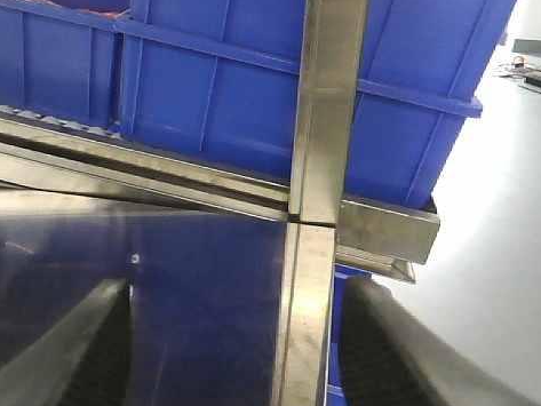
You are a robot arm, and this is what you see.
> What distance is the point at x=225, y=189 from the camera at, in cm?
76.9 centimetres
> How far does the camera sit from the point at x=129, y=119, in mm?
795 millimetres
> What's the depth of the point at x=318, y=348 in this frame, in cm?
51.8 centimetres
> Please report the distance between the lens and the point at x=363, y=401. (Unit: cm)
10.8 centimetres
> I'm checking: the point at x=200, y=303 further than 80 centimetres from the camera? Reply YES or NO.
NO
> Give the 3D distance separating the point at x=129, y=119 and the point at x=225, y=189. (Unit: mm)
174 millimetres
